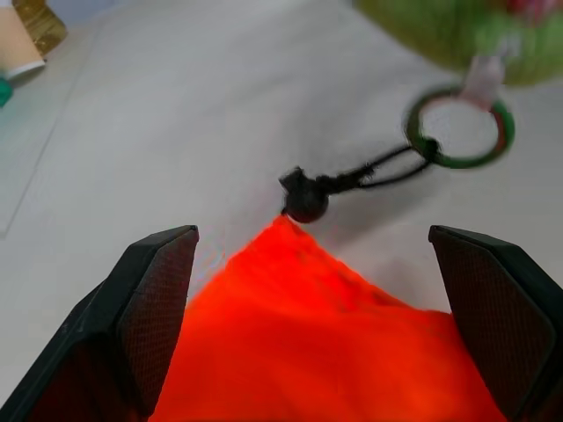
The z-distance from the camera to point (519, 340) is 6.4 centimeters.
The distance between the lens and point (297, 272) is 12.9 centimeters.
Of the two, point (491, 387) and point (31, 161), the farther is point (31, 161).
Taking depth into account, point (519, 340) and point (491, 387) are 1.5 centimeters apart.
